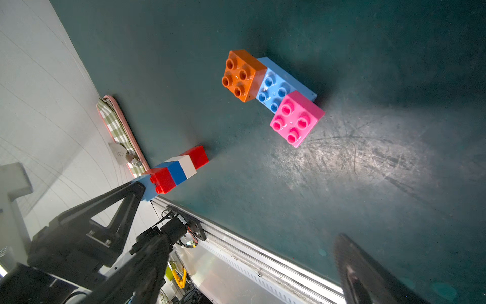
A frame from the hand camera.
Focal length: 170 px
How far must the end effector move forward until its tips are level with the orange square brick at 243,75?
The approach depth from the fingertips to the orange square brick at 243,75 is about 105 mm.
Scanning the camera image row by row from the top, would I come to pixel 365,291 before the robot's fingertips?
No.
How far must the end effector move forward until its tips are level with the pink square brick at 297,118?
The approach depth from the fingertips to the pink square brick at 297,118 is about 73 mm.
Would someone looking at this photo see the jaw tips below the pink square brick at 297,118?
Yes.
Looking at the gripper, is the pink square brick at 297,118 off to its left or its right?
To line up with the pink square brick at 297,118, the gripper must shift right.
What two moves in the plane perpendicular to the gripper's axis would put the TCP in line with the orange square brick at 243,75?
In the end effector's frame, pointing the fingers straight at the orange square brick at 243,75 calls for a shift of 3 mm left and 75 mm up.
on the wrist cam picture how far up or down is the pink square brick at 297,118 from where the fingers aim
In the wrist camera image, the vertical offset of the pink square brick at 297,118 from the gripper's pointing line is 47 mm up.
